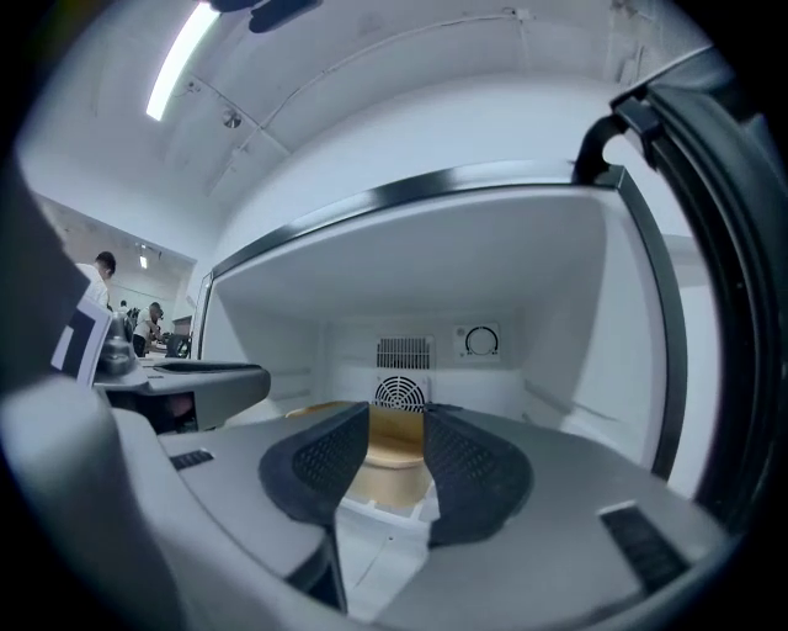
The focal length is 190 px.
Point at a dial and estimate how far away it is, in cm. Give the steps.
Position in the image: (482, 343)
Edges: (464, 340), (498, 340)
Span in the image = 498 - 464 = 34 px
Real span ≈ 4.9 cm
Distance from the camera = focal length × real span / span in the image = 190 × 4.9 / 34 = 27.4 cm
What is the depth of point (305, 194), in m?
1.09
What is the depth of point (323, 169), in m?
1.09
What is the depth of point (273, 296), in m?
0.21
